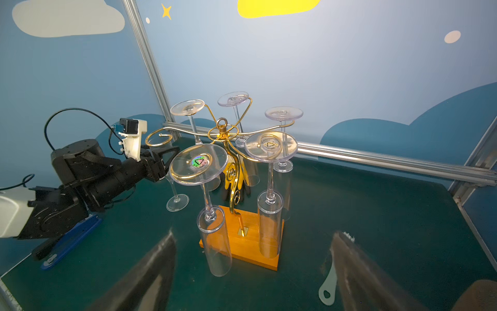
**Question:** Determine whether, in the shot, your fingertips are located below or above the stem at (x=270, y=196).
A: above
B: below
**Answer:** B

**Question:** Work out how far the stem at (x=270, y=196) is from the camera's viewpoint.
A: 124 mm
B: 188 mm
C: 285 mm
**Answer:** C

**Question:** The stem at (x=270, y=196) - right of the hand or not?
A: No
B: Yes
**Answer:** B

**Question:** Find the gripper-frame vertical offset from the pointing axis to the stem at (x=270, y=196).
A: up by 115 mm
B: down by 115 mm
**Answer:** B

